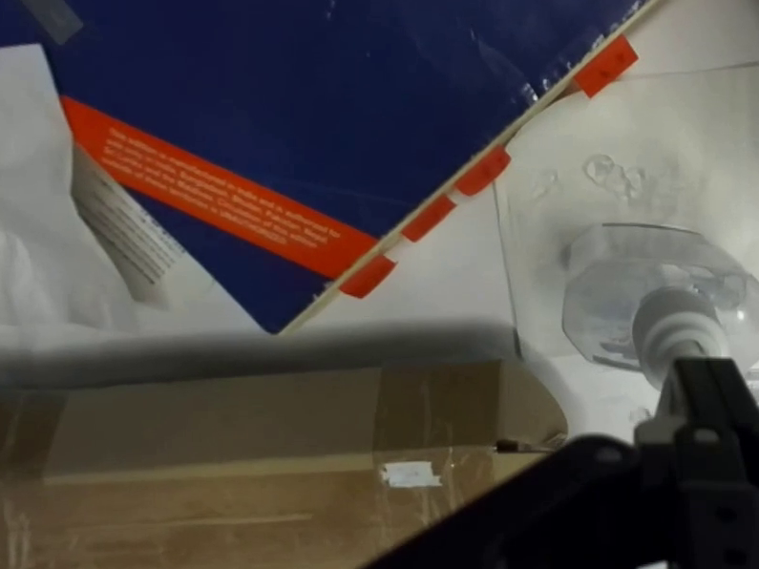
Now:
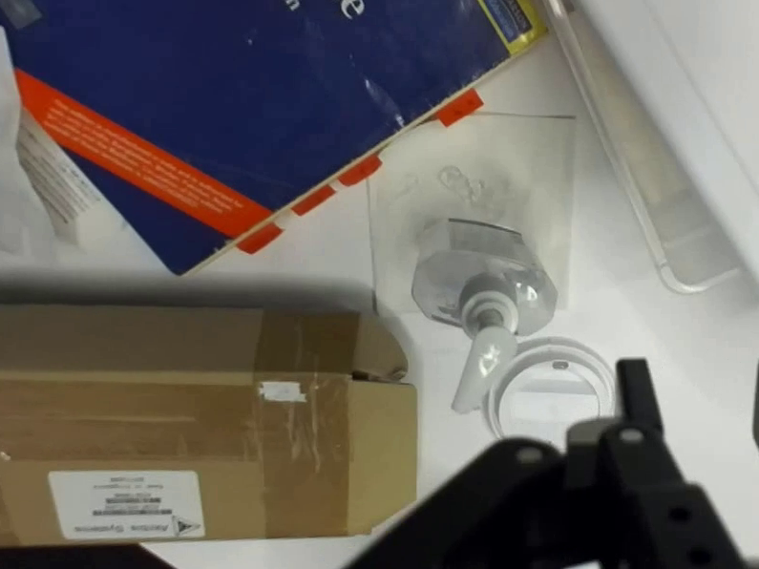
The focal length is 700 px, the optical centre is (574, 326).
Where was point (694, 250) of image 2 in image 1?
out of view
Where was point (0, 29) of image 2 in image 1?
[38, 47]
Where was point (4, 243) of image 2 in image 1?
[85, 316]
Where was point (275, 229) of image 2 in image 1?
[385, 263]
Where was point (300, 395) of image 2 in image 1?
[433, 478]
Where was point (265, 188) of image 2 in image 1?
[367, 209]
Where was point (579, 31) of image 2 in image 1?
out of view
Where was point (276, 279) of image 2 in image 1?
[392, 325]
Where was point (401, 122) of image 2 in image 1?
[532, 95]
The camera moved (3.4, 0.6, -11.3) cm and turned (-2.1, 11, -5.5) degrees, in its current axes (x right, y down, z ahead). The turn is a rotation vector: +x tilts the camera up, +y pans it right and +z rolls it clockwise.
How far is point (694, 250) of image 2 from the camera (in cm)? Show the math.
Match in image 1: out of view, so can't triangulate
Depth ≈ 38.2 cm
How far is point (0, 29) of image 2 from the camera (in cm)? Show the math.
Match in image 1: (38, 47)
Lens distortion: small
With the camera's turn undone = (38, 47) rotated by (2.1, -11, 5.5) degrees = (-189, -110)
Disparity in x = -189 - 0 = -189 px
Pixels from centre = -189 - 574 = -763 px
Depth = (focal length × move right - pixels from centre × move ahead) / disparity = (700 × 3.4 - (-763) × (-11.3)) / (-189) = (2380 - 8621.9) / (-189) = -6241.9 / (-189) = 33.0 cm
